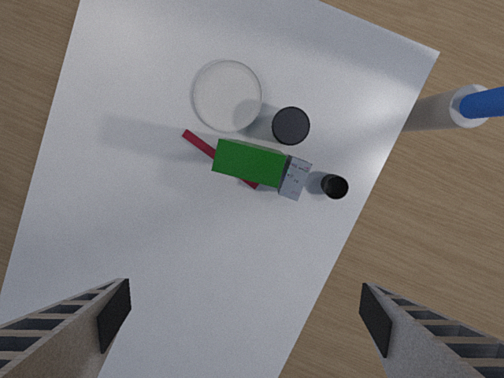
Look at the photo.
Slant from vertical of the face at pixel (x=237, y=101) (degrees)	90
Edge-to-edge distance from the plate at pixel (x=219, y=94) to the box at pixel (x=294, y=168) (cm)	11
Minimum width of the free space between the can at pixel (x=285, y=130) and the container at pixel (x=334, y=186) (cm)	10
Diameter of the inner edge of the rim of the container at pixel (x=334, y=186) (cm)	5
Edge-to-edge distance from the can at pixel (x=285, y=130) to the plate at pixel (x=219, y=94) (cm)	4
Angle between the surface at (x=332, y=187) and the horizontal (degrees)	1
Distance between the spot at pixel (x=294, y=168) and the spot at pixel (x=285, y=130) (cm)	8
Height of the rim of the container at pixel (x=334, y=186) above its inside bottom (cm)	5
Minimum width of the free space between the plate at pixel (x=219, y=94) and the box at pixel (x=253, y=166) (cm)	2
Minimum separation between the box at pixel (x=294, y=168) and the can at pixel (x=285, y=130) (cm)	2
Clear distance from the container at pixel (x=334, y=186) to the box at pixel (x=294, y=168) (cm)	5
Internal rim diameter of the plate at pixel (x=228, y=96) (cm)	15
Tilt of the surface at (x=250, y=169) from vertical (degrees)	90
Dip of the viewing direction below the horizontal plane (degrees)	80
